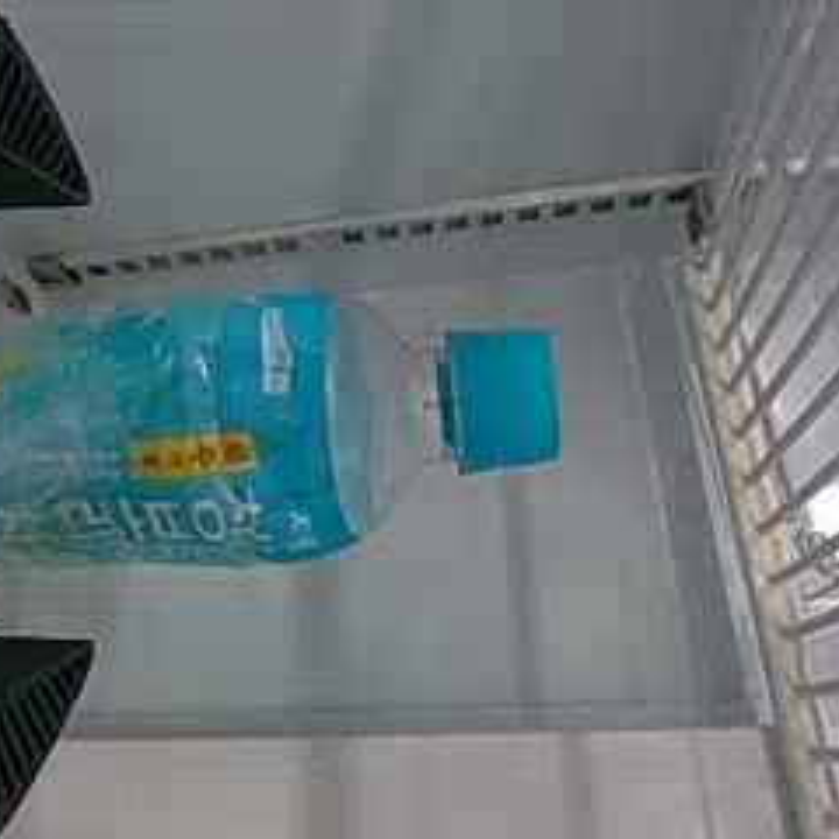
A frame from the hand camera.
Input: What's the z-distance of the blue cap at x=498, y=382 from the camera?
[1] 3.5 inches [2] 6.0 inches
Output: [2]
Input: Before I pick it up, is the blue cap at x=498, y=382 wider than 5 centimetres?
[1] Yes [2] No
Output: [2]
